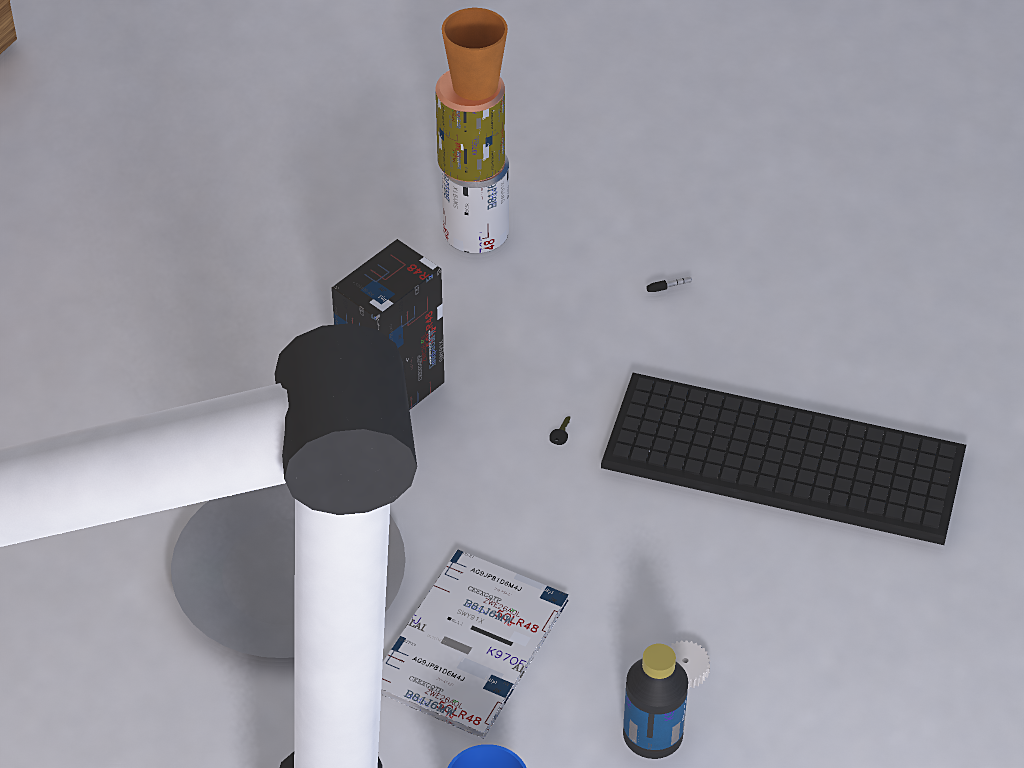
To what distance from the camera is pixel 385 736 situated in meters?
2.297

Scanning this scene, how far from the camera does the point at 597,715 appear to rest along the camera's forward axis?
7.590 feet

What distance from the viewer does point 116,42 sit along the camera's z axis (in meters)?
2.968

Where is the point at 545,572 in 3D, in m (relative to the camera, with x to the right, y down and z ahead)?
(0.033, 0.188, 2.427)

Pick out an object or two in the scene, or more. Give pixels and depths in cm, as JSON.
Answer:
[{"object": "keyboard", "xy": [786, 458], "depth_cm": 250.5}, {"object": "book", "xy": [470, 643], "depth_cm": 235.7}]

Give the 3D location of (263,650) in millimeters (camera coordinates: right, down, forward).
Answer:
(-240, 257, 2343)

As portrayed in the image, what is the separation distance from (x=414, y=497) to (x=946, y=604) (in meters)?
0.546

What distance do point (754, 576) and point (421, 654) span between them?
0.345 metres

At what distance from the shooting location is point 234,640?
2351mm

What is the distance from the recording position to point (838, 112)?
288.6 centimetres

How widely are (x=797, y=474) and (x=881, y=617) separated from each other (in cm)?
18.6

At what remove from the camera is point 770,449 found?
251.3 cm

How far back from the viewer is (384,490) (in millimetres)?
1723

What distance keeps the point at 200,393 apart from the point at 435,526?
31.1 cm

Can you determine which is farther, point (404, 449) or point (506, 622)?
point (506, 622)

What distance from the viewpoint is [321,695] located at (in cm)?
193.1

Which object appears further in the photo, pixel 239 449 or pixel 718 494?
pixel 718 494

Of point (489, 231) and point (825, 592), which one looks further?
point (489, 231)
